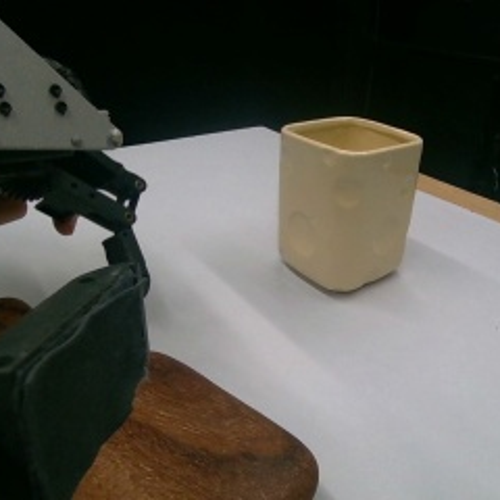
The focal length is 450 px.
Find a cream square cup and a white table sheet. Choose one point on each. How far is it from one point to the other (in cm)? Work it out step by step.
Cream square cup: at (348, 157), depth ≈ 27.9 cm
White table sheet: at (405, 371), depth ≈ 27.1 cm
Gap in the image plane ≈ 13.4 cm
Depth gap = 27.9 − 27.1 = 0.8 cm
Total distance = √(gap in the image plane² + depth gap²) = √(13.4² + 0.8²) = 13.4 cm
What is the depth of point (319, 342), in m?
0.291
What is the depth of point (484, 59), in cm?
114.5
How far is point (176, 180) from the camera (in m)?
0.518
